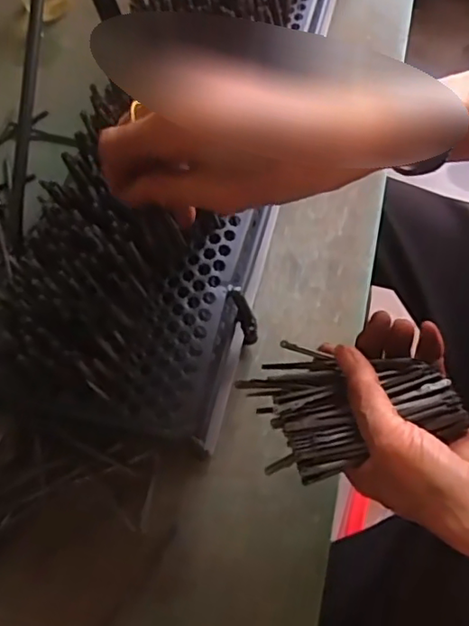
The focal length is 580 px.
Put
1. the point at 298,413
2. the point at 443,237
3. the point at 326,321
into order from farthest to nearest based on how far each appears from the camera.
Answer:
the point at 443,237, the point at 326,321, the point at 298,413

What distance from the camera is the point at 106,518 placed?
0.412 m

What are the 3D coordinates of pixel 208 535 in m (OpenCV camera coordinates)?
(-0.016, 0.149, 0.402)

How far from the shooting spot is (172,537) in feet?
1.329

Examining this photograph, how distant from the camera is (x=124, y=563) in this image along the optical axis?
40.0cm

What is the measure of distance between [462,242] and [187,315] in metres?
0.286

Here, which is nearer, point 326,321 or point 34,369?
point 34,369

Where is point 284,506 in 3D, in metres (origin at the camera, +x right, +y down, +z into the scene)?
(0.035, 0.130, 0.399)

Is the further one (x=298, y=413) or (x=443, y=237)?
(x=443, y=237)

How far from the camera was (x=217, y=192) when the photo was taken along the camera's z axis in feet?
0.945

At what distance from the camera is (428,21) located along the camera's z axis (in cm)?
143.6

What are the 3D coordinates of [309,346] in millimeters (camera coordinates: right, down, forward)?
(59, 26, 447)

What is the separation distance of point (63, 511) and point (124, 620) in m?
0.080

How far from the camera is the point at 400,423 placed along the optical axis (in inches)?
11.64

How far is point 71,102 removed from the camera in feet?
1.947

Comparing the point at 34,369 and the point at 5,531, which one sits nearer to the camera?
the point at 34,369

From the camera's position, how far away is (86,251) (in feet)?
1.209

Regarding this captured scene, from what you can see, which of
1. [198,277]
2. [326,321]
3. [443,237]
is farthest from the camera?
[443,237]

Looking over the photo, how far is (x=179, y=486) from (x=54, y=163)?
1.048ft

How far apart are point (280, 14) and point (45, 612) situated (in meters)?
0.461

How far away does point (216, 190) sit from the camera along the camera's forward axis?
28.8cm

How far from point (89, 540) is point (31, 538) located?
39mm

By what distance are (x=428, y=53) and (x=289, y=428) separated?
1.316 m
